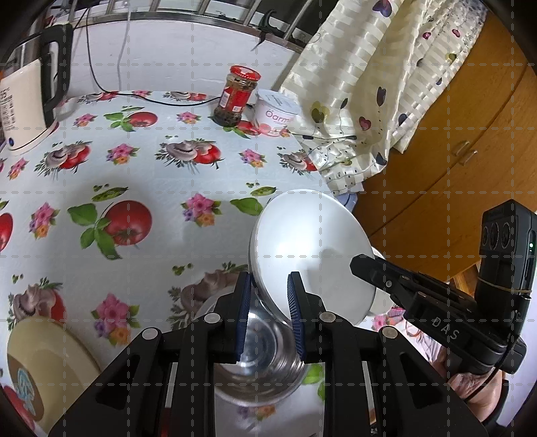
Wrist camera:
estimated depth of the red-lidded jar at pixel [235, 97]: 35.7 centimetres.
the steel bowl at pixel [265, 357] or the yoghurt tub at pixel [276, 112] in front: The steel bowl.
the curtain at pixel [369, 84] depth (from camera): 49.1 centimetres.
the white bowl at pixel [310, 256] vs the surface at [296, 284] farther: The white bowl at pixel [310, 256].
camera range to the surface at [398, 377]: 4.1 centimetres.
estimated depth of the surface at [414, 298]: 10.3 centimetres.
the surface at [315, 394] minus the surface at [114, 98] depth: -13.3 centimetres.
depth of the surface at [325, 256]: 18.0 centimetres.
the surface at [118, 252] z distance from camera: 19.2 centimetres.
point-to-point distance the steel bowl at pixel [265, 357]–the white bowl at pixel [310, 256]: 13.2 centimetres.
